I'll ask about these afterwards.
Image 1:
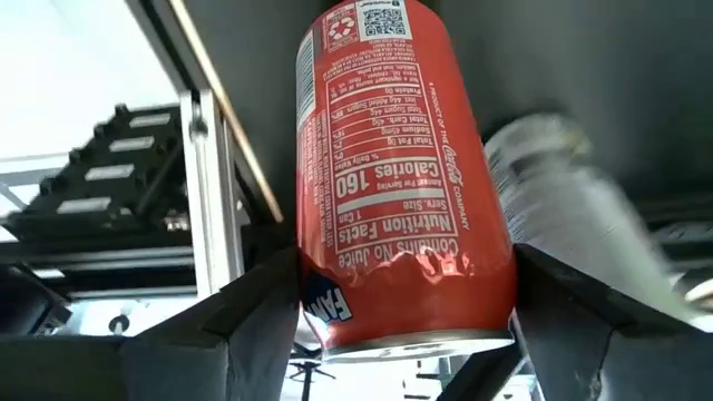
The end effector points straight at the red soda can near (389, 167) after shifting 4 mm to the left and 32 mm up.
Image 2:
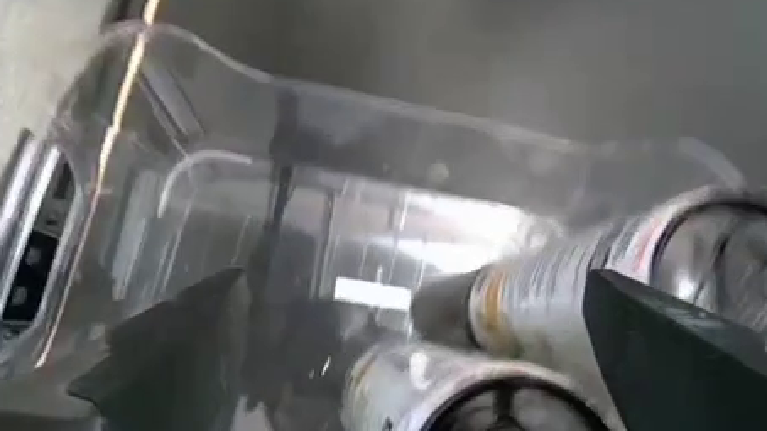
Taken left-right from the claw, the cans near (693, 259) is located 74 mm to the right.
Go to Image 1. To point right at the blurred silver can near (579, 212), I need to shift 79 mm to the right and 0 mm up.
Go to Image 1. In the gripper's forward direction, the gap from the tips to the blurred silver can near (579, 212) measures 42 mm.
